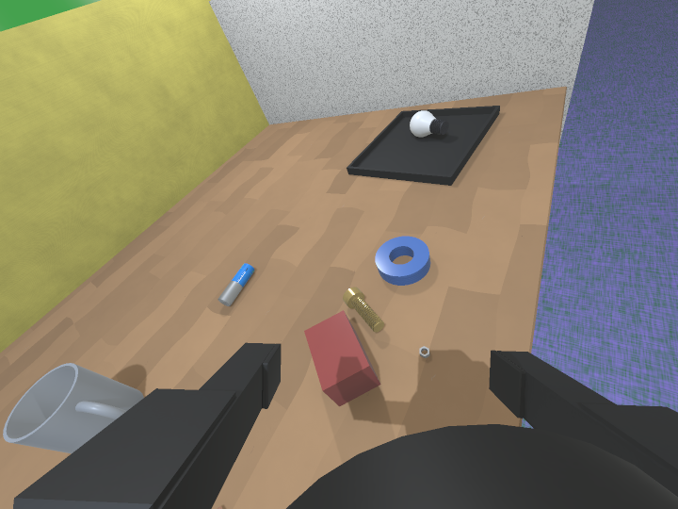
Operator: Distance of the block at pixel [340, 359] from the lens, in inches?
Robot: 10 inches
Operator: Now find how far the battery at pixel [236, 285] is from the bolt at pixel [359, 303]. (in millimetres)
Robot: 207 millimetres
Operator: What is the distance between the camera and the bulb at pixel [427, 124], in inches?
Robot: 21 inches
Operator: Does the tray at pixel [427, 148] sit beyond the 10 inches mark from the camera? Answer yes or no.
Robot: yes
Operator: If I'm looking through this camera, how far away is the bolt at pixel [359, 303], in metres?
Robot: 0.33 metres
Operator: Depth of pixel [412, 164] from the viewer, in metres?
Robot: 0.52 metres
